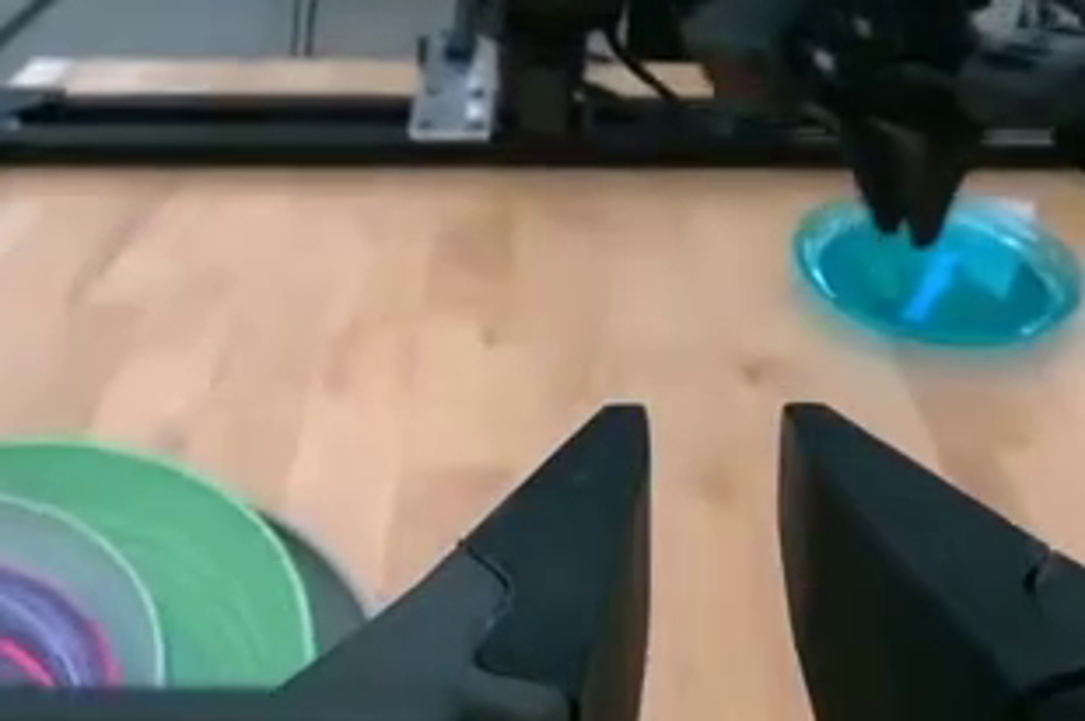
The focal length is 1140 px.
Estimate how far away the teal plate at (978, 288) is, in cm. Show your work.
Actual span: about 15.4 cm
Opposite edges: (803, 276), (1079, 276)
Apparent span = 1079 - 803 = 276 px
Distance = focal length * actual span / apparent span = 1140 * 15.4 / 276 = 63.6 cm
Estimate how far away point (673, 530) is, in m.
0.454
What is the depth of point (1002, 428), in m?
0.517
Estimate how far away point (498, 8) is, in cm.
70.5
